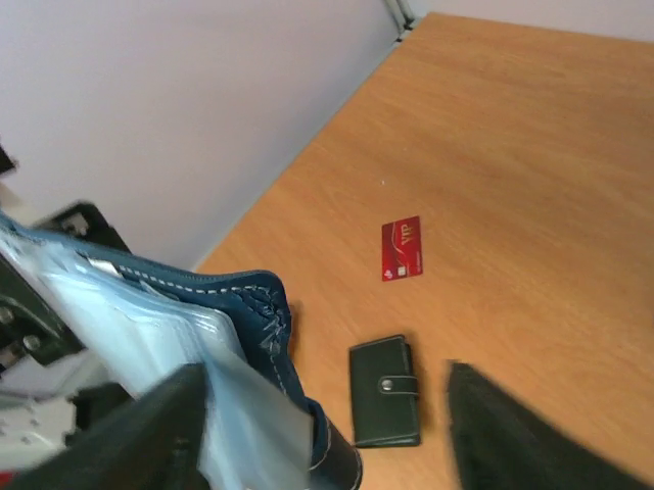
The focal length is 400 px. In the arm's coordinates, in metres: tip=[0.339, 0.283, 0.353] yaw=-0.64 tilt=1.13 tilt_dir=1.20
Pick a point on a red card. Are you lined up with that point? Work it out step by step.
Red card: pixel (401, 235)
Spot straight below the gripper: (529, 479)
Error right in the image ≈ -0.081 m
Error up in the image ≈ 0.278 m
Image right, in the arm's axes = (cos(yaw), sin(yaw)) = (cos(-0.64), sin(-0.64)) = (0.802, -0.597)
Image up, in the arm's axes = (-sin(yaw), cos(yaw)) = (0.597, 0.802)
Move = error right * image right + error up * image up = -0.081 * (0.802, -0.597) + 0.278 * (0.597, 0.802) = (0.101, 0.271) m
Target = tip + move = (0.339, 0.283) + (0.101, 0.271) = (0.440, 0.554) m
Length of the move = sqrt(0.101^2 + 0.271^2) = 0.289 m
Lined up (within 0.02 m)? 0.289 >= 0.02, so no
